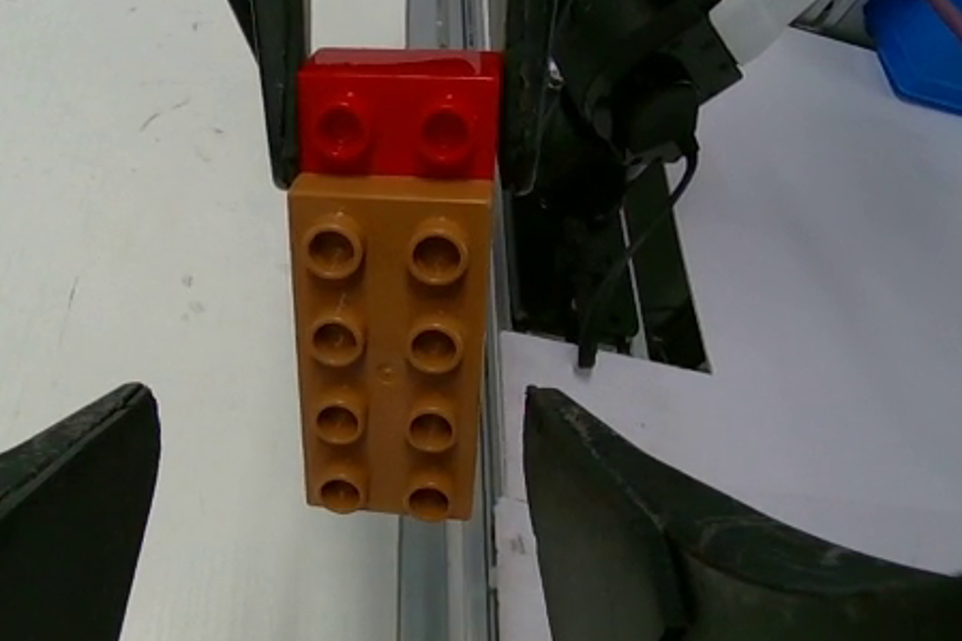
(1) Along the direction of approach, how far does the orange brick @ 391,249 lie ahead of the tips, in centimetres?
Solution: 0.8 centimetres
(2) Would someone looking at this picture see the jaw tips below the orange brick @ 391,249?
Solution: yes
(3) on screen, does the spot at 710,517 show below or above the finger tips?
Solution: below
